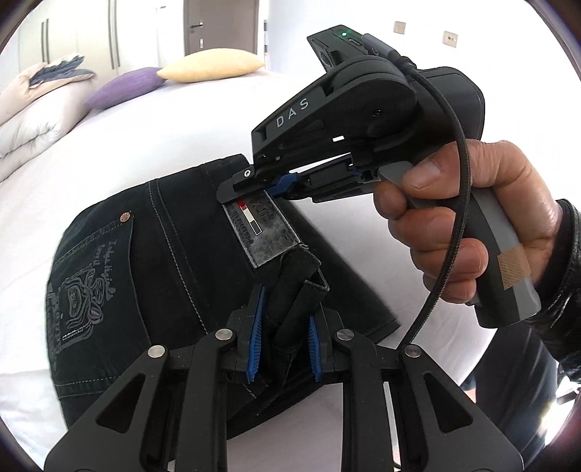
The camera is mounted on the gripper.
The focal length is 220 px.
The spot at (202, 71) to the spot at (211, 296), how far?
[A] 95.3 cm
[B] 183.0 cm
[A]
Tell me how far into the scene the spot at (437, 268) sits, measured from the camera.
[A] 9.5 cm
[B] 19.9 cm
[A]
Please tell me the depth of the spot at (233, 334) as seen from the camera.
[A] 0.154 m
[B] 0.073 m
[B]
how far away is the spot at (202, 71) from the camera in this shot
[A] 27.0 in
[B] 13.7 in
[A]
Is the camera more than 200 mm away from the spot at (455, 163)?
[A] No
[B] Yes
[A]
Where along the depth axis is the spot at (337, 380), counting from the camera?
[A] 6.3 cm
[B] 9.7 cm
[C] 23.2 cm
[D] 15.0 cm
[A]
